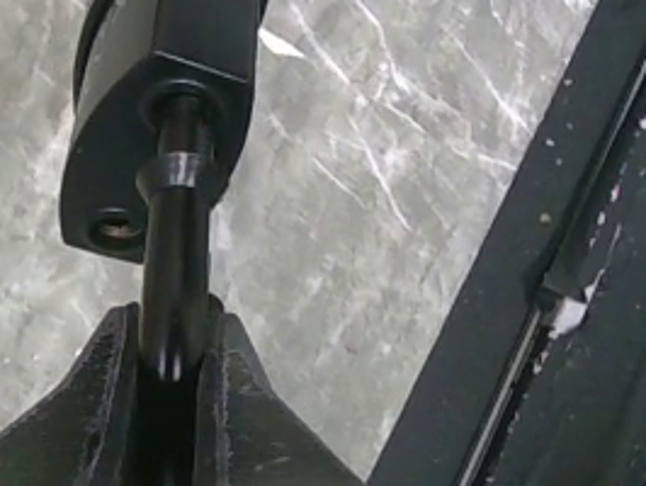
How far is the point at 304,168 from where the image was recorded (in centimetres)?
38.0

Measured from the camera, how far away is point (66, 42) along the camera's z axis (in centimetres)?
35.9

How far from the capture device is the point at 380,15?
405 millimetres

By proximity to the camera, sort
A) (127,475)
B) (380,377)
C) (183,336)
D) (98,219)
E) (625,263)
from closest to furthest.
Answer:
(127,475)
(183,336)
(98,219)
(380,377)
(625,263)

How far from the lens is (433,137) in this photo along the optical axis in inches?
15.82

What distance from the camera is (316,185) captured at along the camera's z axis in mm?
380

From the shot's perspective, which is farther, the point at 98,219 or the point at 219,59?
the point at 98,219

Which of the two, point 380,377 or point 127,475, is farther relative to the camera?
point 380,377

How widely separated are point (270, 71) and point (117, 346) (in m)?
0.273

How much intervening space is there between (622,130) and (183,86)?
1.103 ft

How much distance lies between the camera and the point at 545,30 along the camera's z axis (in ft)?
1.412

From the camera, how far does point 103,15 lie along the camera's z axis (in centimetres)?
16.4

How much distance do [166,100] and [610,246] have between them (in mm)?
313

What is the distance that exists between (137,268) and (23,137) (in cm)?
6.5

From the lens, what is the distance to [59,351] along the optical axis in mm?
335

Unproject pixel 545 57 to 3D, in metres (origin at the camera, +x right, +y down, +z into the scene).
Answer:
(0.097, -0.082, 0.427)

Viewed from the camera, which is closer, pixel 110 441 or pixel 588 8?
pixel 110 441

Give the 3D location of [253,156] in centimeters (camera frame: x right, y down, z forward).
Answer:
(-2.8, -3.4, 37.5)

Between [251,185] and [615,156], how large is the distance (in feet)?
0.548

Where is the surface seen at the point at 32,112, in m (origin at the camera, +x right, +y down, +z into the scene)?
(-0.110, -0.049, 0.349)

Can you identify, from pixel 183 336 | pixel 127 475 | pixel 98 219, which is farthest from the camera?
pixel 98 219

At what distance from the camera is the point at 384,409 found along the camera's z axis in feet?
1.218

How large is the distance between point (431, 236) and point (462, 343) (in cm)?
4.5
